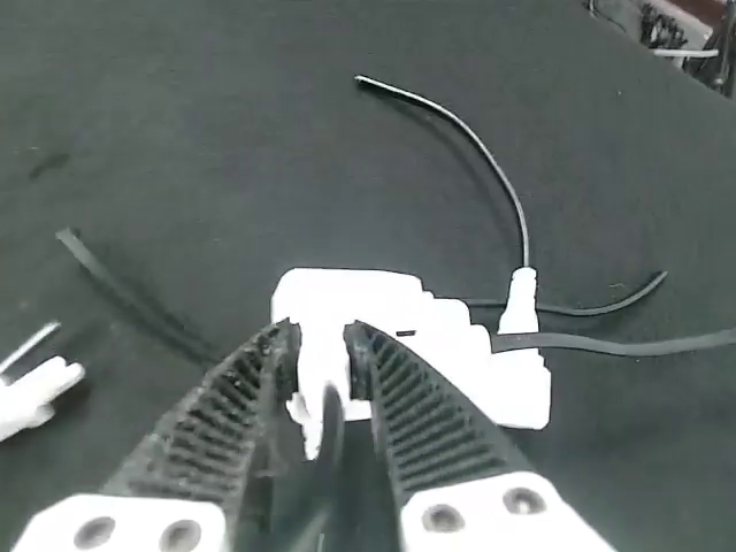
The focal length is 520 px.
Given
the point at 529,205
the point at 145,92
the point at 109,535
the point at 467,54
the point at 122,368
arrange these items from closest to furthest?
the point at 109,535, the point at 122,368, the point at 145,92, the point at 529,205, the point at 467,54

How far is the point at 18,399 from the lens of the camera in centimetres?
15.5

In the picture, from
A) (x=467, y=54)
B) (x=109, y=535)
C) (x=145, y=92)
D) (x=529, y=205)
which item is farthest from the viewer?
(x=467, y=54)

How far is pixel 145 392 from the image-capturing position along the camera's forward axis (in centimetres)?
17.8

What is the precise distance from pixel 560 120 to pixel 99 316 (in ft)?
0.722

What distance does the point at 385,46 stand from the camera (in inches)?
9.75

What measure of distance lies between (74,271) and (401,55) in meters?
0.170

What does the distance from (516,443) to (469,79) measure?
0.543 feet

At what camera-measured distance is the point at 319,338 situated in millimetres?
131

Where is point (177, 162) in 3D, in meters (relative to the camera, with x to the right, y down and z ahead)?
(-0.073, -0.041, 0.207)

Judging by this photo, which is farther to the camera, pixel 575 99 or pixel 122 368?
pixel 575 99

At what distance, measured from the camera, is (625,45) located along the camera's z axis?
28.1cm

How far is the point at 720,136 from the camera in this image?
0.274m

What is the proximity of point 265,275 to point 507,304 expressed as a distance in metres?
0.094

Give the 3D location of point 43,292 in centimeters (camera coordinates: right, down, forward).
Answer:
(-11.0, 0.9, 18.2)

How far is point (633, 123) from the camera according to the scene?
0.866 feet

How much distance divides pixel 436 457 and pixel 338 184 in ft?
0.491

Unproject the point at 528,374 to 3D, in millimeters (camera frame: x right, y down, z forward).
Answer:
(57, 37, 180)

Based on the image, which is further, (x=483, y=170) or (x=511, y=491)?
(x=483, y=170)

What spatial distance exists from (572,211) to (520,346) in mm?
87

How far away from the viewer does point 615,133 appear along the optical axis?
0.260m

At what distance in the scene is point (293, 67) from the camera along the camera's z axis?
233 millimetres

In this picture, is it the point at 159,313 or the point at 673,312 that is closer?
the point at 159,313
